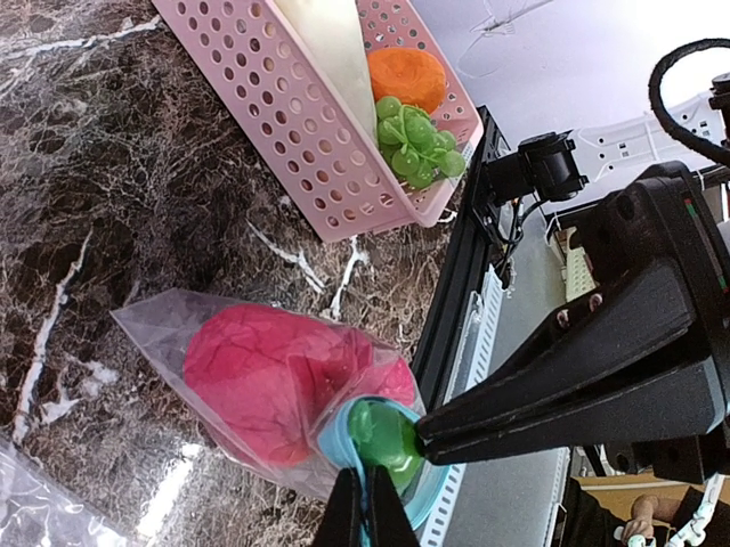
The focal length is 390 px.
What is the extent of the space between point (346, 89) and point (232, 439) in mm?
185

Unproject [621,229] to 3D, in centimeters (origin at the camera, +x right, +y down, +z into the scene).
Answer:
(8.0, -1.4, 9.8)

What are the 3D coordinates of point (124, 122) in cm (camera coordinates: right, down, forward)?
(-12.9, -8.6, 18.2)

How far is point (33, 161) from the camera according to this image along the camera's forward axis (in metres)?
0.142

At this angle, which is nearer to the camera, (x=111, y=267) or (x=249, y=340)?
(x=249, y=340)

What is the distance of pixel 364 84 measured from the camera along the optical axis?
21.7 cm

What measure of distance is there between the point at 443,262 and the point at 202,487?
0.306m

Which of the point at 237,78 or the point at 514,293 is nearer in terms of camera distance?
the point at 237,78

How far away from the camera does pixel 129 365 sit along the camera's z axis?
164mm

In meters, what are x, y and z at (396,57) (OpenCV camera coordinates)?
(0.036, -0.191, 0.306)

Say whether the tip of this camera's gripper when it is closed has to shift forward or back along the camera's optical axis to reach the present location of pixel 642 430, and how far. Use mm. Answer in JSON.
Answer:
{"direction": "back", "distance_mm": 20}

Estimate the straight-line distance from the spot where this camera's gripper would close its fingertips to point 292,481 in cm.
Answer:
3.5

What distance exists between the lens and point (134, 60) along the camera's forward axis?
190mm

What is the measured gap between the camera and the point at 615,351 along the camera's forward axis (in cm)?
7.9

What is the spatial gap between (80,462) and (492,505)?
41.1 centimetres

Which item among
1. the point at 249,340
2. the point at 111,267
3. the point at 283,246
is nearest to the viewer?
the point at 249,340

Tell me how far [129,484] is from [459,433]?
157 millimetres

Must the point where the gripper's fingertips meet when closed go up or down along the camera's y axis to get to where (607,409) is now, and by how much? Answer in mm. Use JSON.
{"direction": "up", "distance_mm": 21}

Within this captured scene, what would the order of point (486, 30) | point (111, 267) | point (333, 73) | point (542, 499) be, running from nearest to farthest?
point (111, 267) → point (333, 73) → point (542, 499) → point (486, 30)

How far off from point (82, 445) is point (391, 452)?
0.144 m

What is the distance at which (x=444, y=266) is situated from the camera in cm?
39.7

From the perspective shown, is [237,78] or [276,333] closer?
[276,333]

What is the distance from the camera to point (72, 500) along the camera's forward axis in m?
0.124

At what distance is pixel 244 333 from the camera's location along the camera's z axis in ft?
0.431

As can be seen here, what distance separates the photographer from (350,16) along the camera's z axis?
7.58 inches

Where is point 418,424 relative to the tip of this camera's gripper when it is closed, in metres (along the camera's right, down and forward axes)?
(0.014, -0.016, 0.002)

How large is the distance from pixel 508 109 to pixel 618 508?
1.080 metres
